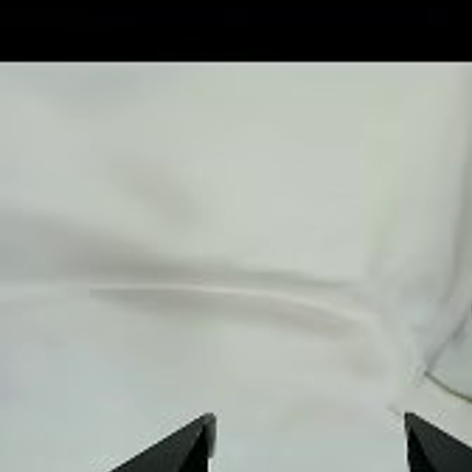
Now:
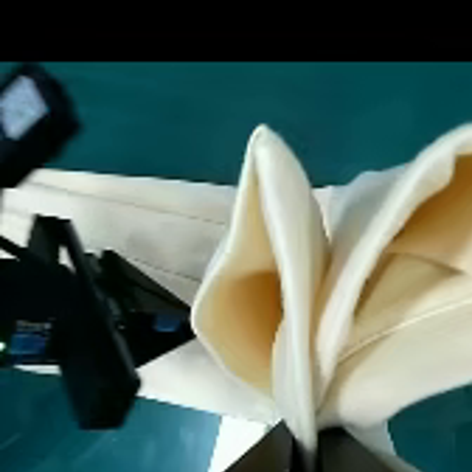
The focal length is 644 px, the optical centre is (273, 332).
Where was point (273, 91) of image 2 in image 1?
out of view
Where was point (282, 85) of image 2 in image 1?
out of view
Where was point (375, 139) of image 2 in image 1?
out of view
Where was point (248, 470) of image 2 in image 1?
on the gripper
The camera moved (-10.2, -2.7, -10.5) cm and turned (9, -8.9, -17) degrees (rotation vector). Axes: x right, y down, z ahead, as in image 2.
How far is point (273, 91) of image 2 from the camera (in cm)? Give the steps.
Same point in image 1: out of view, so can't triangulate
Depth ≈ 43.9 cm
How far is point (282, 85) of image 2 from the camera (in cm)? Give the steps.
Same point in image 1: out of view, so can't triangulate
Depth ≈ 43.7 cm
